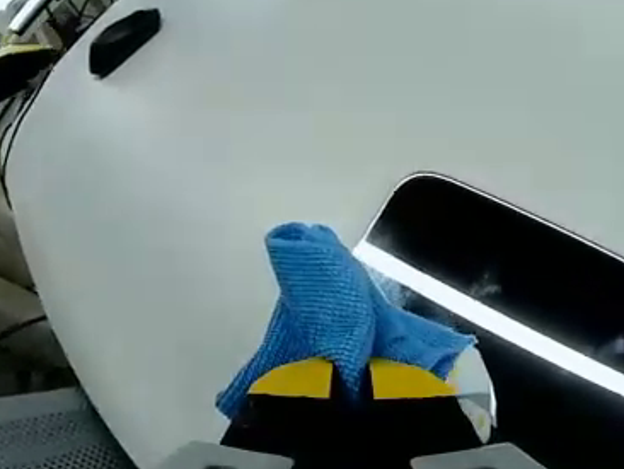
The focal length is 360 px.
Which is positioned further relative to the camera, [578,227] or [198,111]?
[198,111]

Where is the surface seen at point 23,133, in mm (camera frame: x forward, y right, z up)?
(389, -434, 134)

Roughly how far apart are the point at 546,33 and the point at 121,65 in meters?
0.406

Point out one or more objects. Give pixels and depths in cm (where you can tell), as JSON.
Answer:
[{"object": "dark rectangular mirror", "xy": [585, 330]}, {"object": "blue cleaning cloth", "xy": [321, 304], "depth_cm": 10.5}]

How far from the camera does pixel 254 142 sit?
204 mm

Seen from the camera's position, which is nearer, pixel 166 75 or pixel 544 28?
pixel 544 28

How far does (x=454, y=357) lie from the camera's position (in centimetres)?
10.1

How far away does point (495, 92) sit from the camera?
0.544 feet

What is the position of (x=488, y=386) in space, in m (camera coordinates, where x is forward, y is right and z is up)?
(0.112, 0.063, -0.058)

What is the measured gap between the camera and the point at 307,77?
0.212m

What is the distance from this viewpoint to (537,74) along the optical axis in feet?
0.529

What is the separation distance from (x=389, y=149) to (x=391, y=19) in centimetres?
11.3

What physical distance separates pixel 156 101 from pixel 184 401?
0.754ft

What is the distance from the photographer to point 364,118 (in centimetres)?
18.6

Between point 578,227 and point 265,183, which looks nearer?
point 578,227

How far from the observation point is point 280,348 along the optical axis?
113mm

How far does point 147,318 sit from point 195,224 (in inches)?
2.39

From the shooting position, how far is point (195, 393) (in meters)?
0.158
